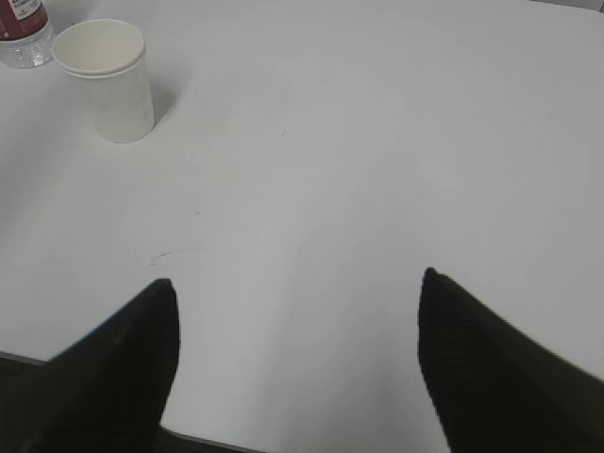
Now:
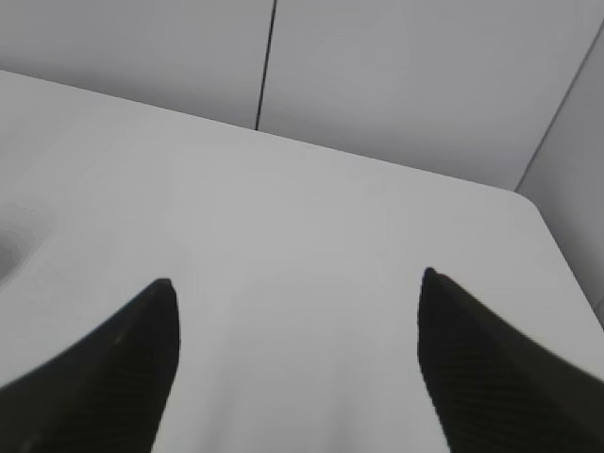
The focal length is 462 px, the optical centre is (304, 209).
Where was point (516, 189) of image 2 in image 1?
[601, 8]
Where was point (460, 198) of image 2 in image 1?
[537, 21]
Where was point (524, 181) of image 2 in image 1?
out of view
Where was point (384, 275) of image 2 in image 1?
[457, 93]
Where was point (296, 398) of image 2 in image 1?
[385, 180]
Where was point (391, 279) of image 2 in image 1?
[463, 97]
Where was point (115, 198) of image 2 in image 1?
[231, 46]
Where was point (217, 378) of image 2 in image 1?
[327, 169]
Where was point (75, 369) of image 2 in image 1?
on the gripper
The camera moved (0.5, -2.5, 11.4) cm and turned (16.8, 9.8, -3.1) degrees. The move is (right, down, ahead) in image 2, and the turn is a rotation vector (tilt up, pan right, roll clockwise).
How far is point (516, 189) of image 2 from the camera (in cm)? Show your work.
Match in image 1: (601, 8)
Lens distortion: small
Without the rotation = (601, 8) rotated by (-16.8, -9.8, 3.1) degrees = (489, 176)
Disparity in x = 489 - 516 = -27 px
Pixels from centre = 489 - 304 = 185 px
Depth = (focal length × move right - pixels from centre × move ahead) / disparity = (462 × 0.5 - 185 × 11.4) / (-27) = (231 - 2109) / (-27) = -1878 / (-27) = 69.6 cm
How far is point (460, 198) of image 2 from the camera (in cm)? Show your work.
Match in image 1: (537, 21)
Lens distortion: small
Without the rotation = (537, 21) rotated by (-16.8, -9.8, 3.1) degrees = (438, 182)
Disparity in x = 438 - 460 = -22 px
Pixels from centre = 438 - 304 = 134 px
Depth = (focal length × move right - pixels from centre × move ahead) / disparity = (462 × 0.5 - 134 × 11.4) / (-22) = (231 - 1527.6) / (-22) = -1296.6 / (-22) = 58.9 cm
